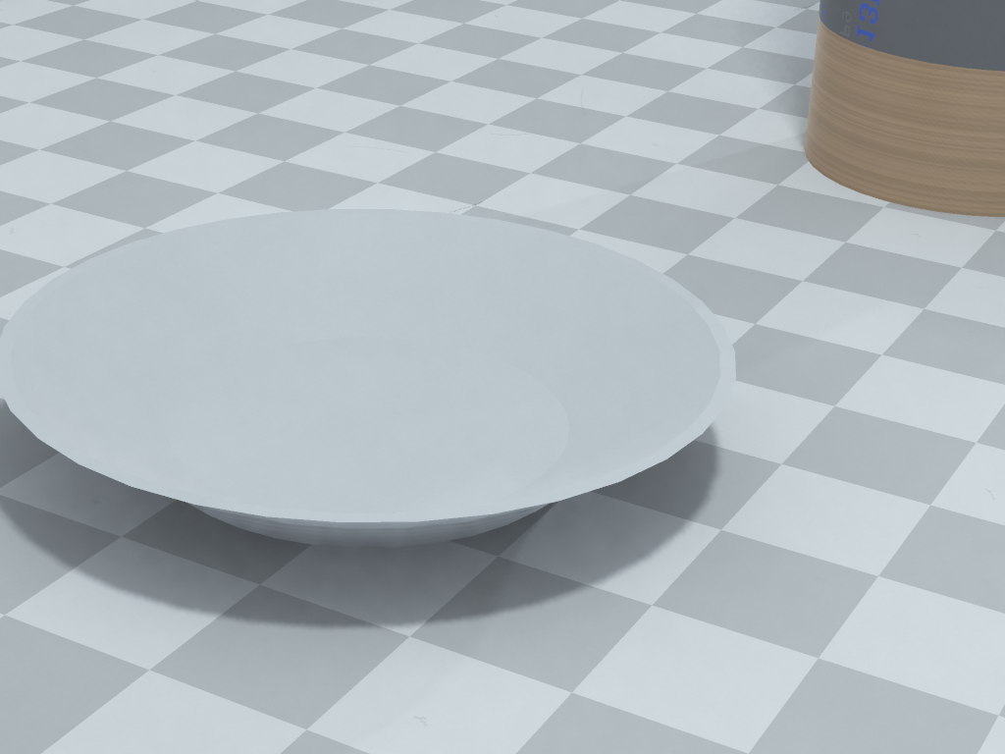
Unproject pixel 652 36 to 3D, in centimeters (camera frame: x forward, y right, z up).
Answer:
(65.9, 5.1, 11.7)

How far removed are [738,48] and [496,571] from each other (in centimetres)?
35.1

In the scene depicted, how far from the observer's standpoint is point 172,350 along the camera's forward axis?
40.0 centimetres

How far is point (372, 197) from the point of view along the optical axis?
1.668ft

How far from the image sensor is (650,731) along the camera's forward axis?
11.80 inches

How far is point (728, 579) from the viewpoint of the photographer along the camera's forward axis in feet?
1.120

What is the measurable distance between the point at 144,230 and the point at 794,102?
220 millimetres

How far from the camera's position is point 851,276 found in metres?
0.471

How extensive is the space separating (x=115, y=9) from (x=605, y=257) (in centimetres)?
31.0

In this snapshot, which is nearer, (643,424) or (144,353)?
(643,424)

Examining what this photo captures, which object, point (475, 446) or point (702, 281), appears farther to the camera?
point (702, 281)

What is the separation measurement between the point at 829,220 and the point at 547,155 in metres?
0.086

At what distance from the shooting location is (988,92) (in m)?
0.497

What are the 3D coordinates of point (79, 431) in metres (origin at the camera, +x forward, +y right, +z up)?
(0.348, -0.077, -0.010)

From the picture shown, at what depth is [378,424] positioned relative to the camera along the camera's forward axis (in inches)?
15.03

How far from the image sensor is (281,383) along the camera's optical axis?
397 mm

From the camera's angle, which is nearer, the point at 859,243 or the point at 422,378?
the point at 422,378
